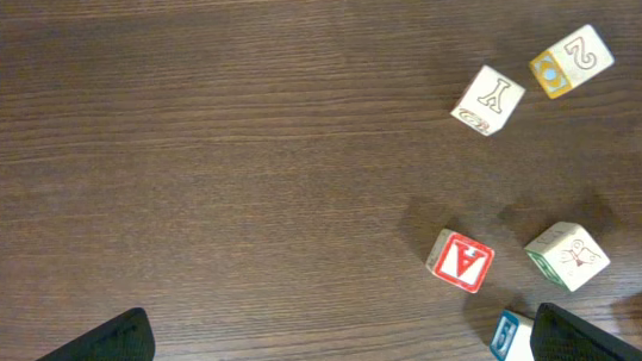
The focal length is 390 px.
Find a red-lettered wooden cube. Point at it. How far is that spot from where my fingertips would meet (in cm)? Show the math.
Where the fingertips would meet: pixel (341, 327), depth ≈ 9.5 cm
Red-lettered wooden cube: pixel (459, 260), depth ≈ 24.1 cm
Forward = object depth - fingertip depth = 24.1 - 9.5 = 14.6 cm
Right of the fingertips ≈ 7.2 cm
Down from the fingertips ≈ 1.0 cm
Straight-line distance = √(forward² + right² + down²) = √(14.6² + 7.2² + 1.0²) = 16.3 cm
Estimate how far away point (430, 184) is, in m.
0.275
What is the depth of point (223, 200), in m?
0.282
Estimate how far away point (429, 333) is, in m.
0.270
